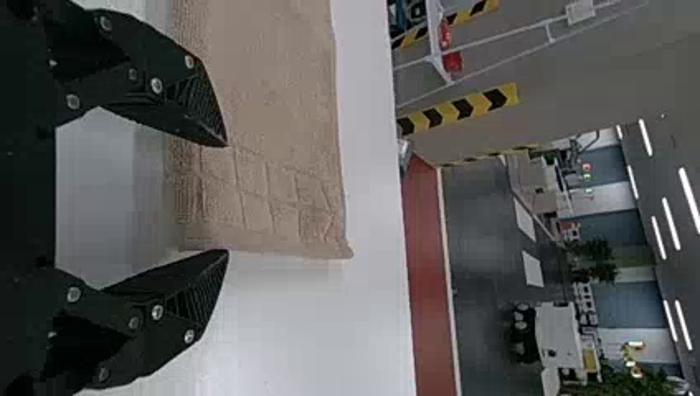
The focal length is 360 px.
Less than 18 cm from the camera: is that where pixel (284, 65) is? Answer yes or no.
No
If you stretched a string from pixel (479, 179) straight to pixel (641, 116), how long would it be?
226 cm
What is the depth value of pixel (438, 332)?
250 cm
